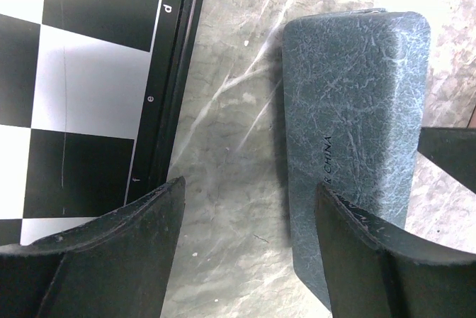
Question: How far off is the lid at (x=355, y=111) from the hand's fingertips? Round it.
Answer: Approx. 6 cm.

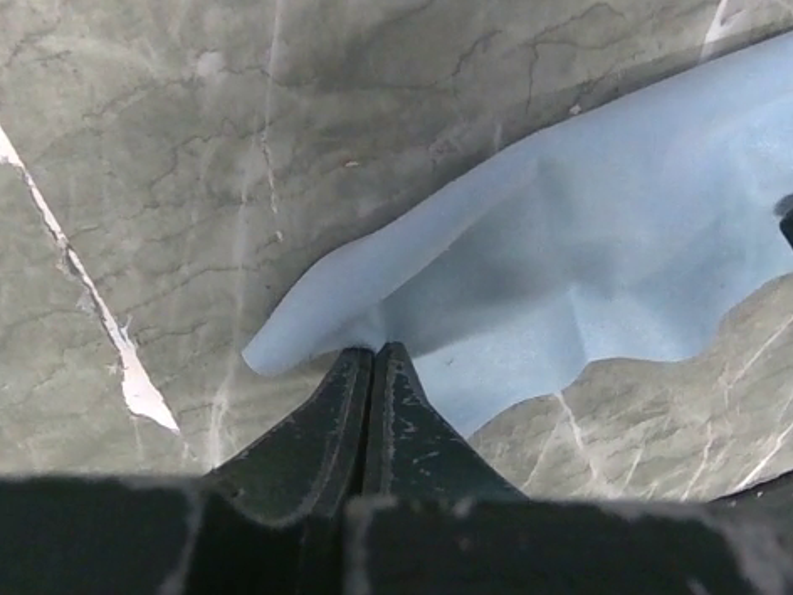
Question: How far off is the light blue cloth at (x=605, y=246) from the hand's fingertips? Round it.
Answer: Approx. 5 cm.

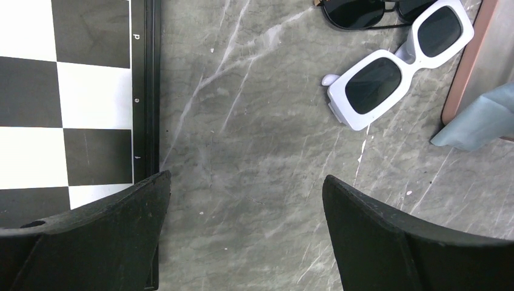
Question: How far off is the black sunglasses at (x=363, y=12) from the hand's fingertips? Round it.
Answer: Approx. 17 cm.

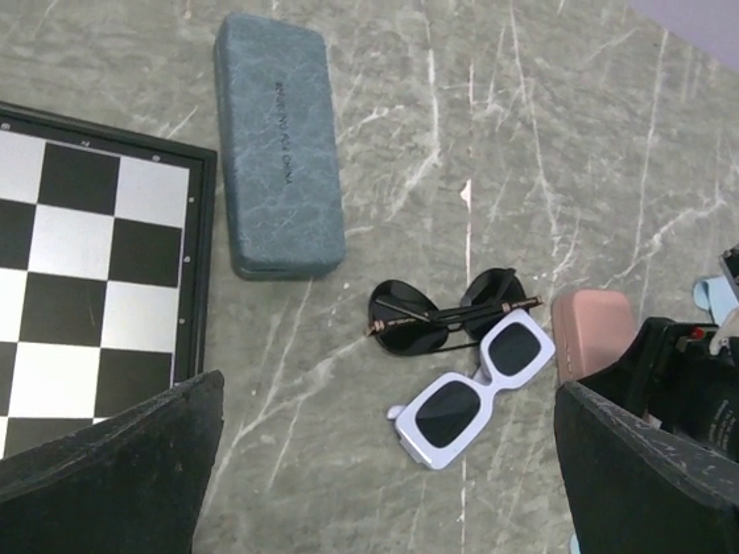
Question: How far off is the pink case at (x=593, y=331) from the hand's fingertips? Round it.
Answer: Approx. 35 cm.

